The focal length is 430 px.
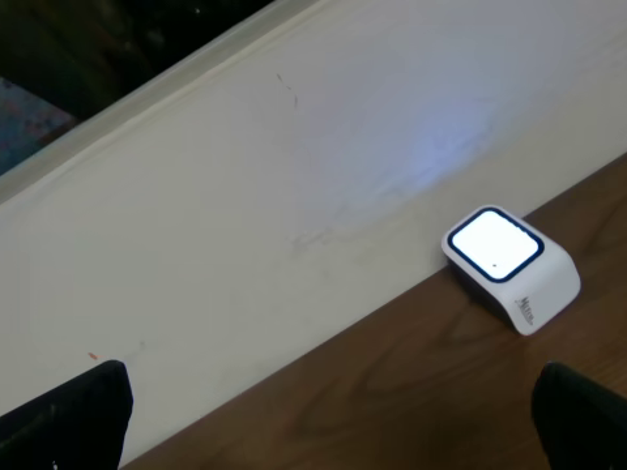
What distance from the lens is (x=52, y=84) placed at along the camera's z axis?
42.1cm

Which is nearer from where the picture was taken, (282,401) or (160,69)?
(160,69)

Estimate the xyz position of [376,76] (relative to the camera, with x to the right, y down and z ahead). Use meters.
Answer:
(0.066, -0.165, 0.439)

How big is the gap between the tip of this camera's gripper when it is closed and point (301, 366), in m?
0.485

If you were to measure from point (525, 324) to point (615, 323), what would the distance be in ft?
0.266

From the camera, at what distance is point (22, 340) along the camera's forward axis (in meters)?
0.475

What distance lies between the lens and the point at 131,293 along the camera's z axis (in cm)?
48.1

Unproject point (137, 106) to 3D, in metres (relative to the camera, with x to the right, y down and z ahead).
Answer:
(-0.172, -0.126, 0.420)

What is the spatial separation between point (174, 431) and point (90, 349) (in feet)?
0.565

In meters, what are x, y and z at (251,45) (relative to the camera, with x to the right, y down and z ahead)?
(-0.059, -0.181, 0.405)

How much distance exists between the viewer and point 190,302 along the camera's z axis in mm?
502

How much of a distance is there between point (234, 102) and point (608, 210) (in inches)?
17.98

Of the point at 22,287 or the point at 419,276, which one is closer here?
the point at 22,287

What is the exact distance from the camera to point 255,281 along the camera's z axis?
0.511m

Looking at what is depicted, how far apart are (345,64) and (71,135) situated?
0.287 m

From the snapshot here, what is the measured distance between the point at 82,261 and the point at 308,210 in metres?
0.247

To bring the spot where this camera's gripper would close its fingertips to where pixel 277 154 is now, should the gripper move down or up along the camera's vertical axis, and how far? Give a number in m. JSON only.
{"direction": "up", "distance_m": 0.119}

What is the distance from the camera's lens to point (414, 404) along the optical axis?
44.0 centimetres

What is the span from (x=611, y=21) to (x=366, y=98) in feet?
1.006

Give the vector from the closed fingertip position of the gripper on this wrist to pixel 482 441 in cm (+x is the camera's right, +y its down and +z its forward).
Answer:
(15.2, 15.5, 28.3)

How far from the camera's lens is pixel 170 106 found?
0.413m

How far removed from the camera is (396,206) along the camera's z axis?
0.513 metres

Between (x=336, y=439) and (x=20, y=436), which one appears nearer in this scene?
(x=20, y=436)

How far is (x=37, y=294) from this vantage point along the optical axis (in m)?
0.457

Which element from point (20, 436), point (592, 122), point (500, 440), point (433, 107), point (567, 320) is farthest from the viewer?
point (592, 122)

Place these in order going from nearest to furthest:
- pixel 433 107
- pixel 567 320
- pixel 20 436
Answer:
1. pixel 20 436
2. pixel 567 320
3. pixel 433 107

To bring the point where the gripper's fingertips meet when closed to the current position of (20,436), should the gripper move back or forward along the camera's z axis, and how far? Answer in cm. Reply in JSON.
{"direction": "back", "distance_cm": 2.9}
